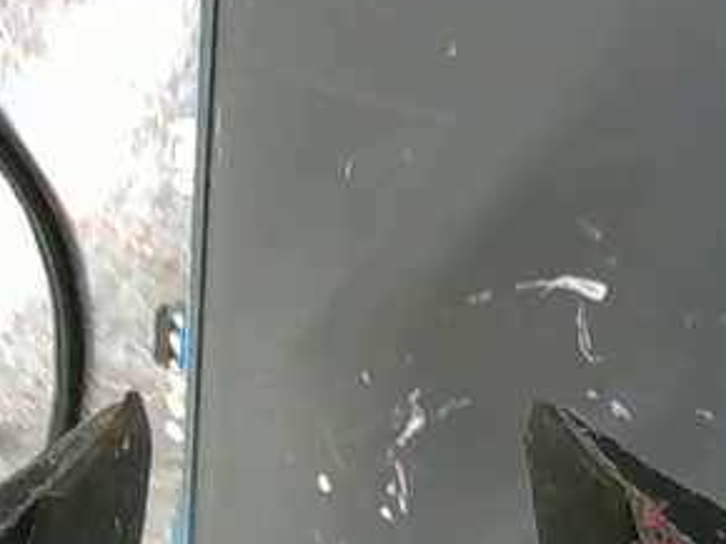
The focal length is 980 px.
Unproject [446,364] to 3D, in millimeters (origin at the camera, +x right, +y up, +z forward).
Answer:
(16, -18, 191)

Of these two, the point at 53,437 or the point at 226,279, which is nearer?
the point at 226,279

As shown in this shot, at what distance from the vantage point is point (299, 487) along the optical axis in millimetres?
200

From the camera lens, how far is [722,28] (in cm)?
17.2

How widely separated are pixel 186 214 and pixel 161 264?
0.047 ft

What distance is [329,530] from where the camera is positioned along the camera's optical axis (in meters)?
0.201

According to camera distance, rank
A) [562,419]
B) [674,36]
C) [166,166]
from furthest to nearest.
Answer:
[166,166]
[674,36]
[562,419]

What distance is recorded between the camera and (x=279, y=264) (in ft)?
0.624

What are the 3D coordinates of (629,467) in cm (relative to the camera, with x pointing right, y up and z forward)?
(3.1, -2.3, 11.5)

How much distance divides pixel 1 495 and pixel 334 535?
106 mm

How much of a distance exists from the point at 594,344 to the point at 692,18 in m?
0.061

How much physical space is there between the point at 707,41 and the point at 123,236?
0.139m

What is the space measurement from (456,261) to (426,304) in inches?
0.40

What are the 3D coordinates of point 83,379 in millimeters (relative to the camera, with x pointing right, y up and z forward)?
(-71, -27, 247)

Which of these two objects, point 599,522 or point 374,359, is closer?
point 599,522

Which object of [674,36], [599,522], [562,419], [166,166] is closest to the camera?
[599,522]

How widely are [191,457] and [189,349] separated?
0.076ft

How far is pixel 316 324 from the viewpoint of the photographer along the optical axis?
192mm

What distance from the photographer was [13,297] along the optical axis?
0.244 meters

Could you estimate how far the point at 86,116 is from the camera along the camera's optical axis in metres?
0.232

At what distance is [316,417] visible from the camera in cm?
19.6

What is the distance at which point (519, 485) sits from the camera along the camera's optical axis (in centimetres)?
19.5

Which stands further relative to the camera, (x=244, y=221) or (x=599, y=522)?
(x=244, y=221)
